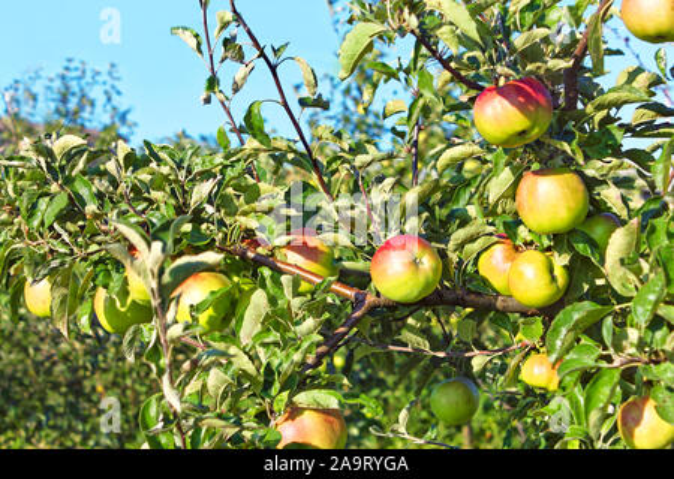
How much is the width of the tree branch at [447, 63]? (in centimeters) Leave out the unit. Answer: 0.8
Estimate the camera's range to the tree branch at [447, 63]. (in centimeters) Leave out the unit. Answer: 107.6
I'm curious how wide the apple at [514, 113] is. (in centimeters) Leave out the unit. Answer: 7.9
